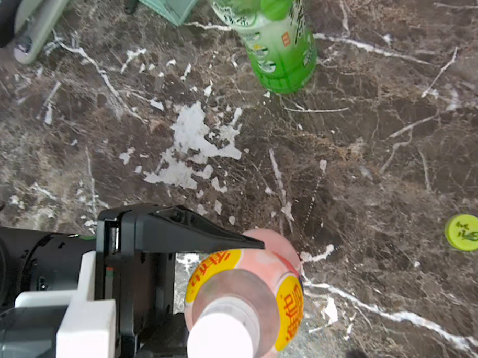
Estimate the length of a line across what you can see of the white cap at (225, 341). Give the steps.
Physical span: about 3.0 cm
Endpoints: (190, 331), (256, 350)
Apparent span = sqrt((256 - 190)^2 + (350 - 331)^2) = 69 px
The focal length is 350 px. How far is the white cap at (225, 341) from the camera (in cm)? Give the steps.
Depth = focal length * physical span / apparent span = 350 * 3.0 / 69 = 15.2 cm
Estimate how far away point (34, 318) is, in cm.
15.3
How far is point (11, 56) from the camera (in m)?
0.505
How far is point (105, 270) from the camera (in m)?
0.218
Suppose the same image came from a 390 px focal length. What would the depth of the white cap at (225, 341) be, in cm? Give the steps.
Depth = focal length * physical span / apparent span = 390 * 3.0 / 69 = 17.0 cm
